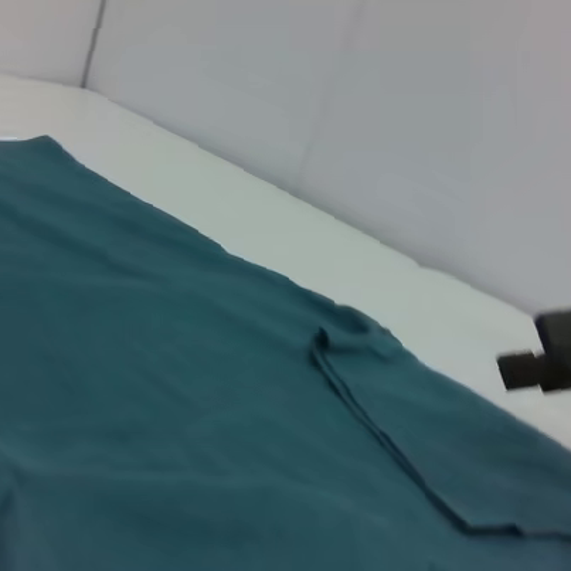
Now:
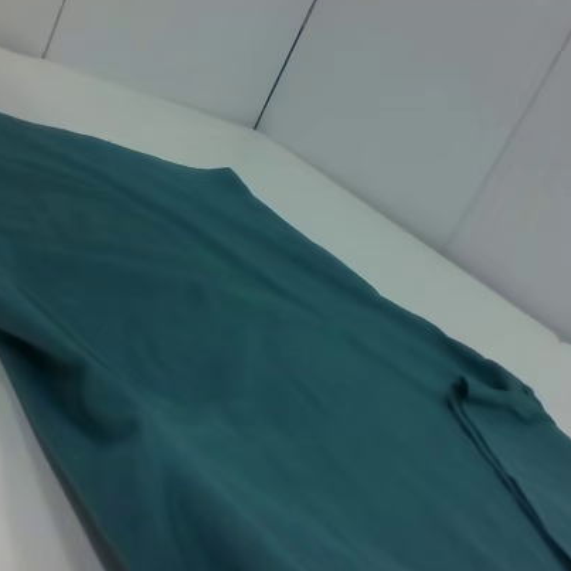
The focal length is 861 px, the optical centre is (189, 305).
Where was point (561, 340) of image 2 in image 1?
[417, 261]
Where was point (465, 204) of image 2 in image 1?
[305, 137]
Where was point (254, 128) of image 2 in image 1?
[81, 86]
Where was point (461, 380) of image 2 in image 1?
[320, 331]
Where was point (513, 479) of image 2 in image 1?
[385, 433]
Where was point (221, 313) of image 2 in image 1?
[51, 311]
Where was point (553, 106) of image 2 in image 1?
[374, 24]
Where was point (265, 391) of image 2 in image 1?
[106, 396]
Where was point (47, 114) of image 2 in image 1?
out of view
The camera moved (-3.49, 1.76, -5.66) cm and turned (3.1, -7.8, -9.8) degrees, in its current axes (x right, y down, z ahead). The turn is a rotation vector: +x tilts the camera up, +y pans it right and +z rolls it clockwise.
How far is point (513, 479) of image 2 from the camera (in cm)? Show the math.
Same point in image 1: (385, 433)
Lens distortion: small
With the camera's turn undone = (385, 433) rotated by (-3.1, 7.8, 9.8) degrees = (485, 531)
Shift in y = 531 - 479 = 52 px
Pixels from centre = 531 - 305 = 226 px
Depth = (focal length * move down - pixels from centre * move ahead) / shift = (861 * 1.76 - 226 * (-5.66)) / 52 = (1515.36 - (-1279.16)) / 52 = 2794.52 / 52 = 53.7 cm
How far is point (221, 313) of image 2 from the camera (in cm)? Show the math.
Same point in image 1: (51, 311)
Lens distortion: small
With the camera's turn undone = (51, 311) rotated by (-3.1, 7.8, 9.8) degrees = (166, 344)
Shift in x = 166 - 221 = -55 px
Pixels from centre = 166 - 189 = -23 px
Depth = (focal length * move right - pixels from centre * move ahead) / shift = (861 * (-3.49) - (-23) * (-5.66)) / (-55) = (-3004.89 - 130.18) / (-55) = -3135.07 / (-55) = 57.0 cm
